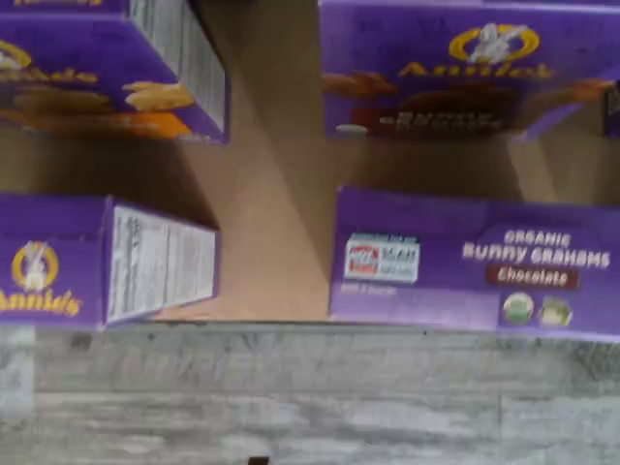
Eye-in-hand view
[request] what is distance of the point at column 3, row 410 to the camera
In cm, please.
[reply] 47.4 cm
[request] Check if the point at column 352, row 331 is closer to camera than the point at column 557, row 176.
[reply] no
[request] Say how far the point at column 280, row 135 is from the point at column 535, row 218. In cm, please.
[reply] 23.8 cm
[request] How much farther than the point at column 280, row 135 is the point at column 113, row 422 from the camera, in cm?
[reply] 6.7 cm
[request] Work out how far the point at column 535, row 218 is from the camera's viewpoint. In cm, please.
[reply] 19.7 cm
